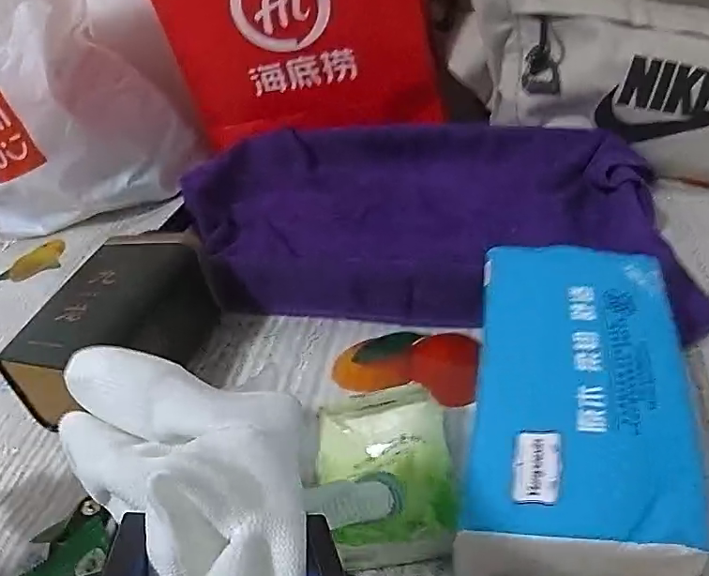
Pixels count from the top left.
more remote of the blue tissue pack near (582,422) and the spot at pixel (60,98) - the spot at pixel (60,98)
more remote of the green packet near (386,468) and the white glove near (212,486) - the green packet
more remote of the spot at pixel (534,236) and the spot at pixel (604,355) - the spot at pixel (534,236)
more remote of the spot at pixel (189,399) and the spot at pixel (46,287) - the spot at pixel (46,287)
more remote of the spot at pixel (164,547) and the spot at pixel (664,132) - the spot at pixel (664,132)
